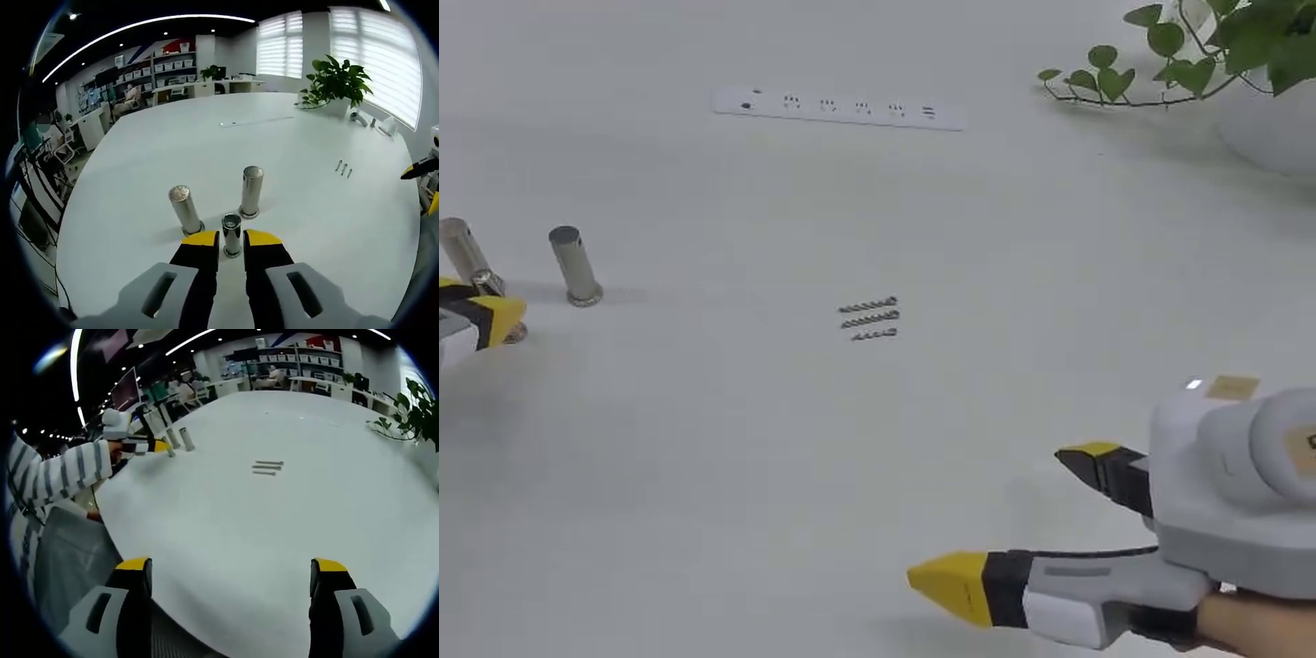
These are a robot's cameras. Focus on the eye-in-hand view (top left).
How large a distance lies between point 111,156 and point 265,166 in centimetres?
38.6

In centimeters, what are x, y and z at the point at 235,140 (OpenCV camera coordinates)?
(1.6, -6.1, 33.3)

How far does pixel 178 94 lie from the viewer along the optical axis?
12.551 feet

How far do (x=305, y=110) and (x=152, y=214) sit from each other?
74.5 cm

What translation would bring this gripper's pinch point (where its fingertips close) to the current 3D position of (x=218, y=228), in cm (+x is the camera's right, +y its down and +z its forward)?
(-1.6, 1.3, 4.3)

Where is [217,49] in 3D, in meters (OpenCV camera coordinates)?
(-0.418, -4.180, 3.901)

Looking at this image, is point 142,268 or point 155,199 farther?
point 155,199

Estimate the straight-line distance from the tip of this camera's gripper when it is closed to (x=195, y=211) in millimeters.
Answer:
45

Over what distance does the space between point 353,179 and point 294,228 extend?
0.187 meters

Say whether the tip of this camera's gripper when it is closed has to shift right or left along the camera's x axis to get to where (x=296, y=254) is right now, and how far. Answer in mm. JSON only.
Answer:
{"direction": "right", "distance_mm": 69}

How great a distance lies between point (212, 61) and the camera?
13.420 feet

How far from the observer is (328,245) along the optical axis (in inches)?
4.92

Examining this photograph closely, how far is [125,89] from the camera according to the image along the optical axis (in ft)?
11.038

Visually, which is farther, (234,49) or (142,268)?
(234,49)

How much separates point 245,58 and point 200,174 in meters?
4.875

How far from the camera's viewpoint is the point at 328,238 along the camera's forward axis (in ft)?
0.434

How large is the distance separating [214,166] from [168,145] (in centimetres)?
14.6

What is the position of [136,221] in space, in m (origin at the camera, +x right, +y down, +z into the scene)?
(-0.125, 0.074, 0.158)

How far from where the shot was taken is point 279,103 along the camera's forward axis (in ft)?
2.322

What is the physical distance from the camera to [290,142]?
325mm

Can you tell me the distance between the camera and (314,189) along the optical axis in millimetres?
199

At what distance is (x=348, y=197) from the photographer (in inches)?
6.99

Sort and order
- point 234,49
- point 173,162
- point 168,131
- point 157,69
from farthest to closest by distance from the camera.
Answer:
point 234,49, point 157,69, point 168,131, point 173,162

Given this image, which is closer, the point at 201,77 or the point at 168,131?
the point at 168,131

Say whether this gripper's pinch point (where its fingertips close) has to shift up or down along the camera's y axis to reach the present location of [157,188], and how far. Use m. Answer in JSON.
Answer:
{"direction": "up", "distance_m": 0.025}

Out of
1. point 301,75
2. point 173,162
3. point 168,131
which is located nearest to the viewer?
point 173,162

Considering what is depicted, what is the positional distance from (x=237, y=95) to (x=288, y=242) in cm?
96.0
